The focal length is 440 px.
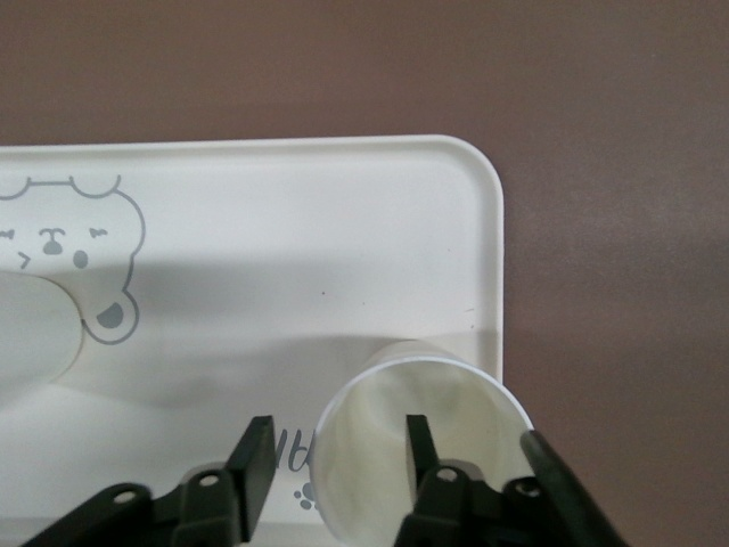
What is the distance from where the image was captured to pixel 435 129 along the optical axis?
0.737 ft

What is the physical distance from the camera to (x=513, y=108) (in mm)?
222

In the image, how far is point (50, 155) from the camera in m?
0.235

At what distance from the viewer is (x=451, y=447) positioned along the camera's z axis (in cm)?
20.3

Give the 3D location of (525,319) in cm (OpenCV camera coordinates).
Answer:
(8.1, 2.3, 22.5)

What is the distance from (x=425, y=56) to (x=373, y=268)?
0.111 meters

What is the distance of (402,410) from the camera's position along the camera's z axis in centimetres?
22.0

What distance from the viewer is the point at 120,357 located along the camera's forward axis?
0.235 m

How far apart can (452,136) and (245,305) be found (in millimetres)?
138

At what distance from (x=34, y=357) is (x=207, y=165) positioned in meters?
0.141

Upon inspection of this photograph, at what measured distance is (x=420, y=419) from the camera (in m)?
0.151

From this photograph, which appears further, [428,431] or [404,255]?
[404,255]

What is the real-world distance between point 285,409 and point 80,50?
221mm

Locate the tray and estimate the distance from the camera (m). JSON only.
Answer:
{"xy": [285, 228], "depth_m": 0.227}

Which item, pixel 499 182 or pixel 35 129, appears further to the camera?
pixel 35 129

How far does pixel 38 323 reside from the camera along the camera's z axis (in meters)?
0.236

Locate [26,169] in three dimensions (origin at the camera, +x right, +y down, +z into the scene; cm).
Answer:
(-18.4, -5.7, 23.6)

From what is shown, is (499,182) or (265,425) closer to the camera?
(265,425)
